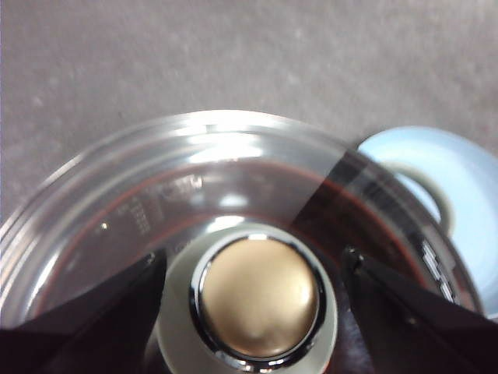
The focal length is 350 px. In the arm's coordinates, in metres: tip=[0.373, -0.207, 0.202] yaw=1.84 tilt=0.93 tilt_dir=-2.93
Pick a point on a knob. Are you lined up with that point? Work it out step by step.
Knob: at (261, 300)
Spot straight below the gripper: (254, 258)
Offset right in the picture ≈ 0.002 m
Offset up in the picture ≈ -0.016 m
Picture right, in the arm's axes = (cos(yaw), sin(yaw)) = (cos(1.84), sin(1.84)) = (-0.266, 0.964)
Picture up, in the arm's axes = (-sin(yaw), cos(yaw)) = (-0.964, -0.266)
Move = offset right × picture right + offset up × picture up = 0.002 × (-0.266, 0.964) + (-0.016) × (-0.964, -0.266) = (0.015, 0.006) m
Goal = tip + move = (0.373, -0.207) + (0.015, 0.006) = (0.388, -0.201) m
Distance to move = √(0.015² + 0.006²) = 0.016 m
Lined up (within 0.02 m)? 0.016 < 0.02, so yes
